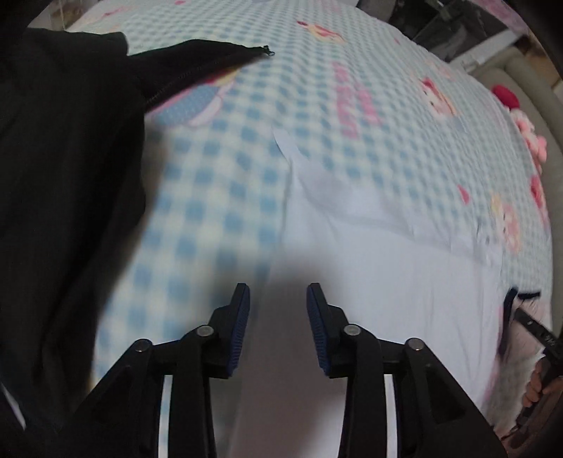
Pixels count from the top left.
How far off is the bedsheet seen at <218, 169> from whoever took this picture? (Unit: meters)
Close to 0.153 m.
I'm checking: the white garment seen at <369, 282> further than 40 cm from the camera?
no
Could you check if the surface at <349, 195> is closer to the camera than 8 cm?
no
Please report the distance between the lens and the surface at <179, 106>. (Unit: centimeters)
Estimated at 16.3 cm.
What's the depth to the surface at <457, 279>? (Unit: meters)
Roughly 0.183 m from the viewpoint.
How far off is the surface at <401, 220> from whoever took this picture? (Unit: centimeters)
18.3 cm.
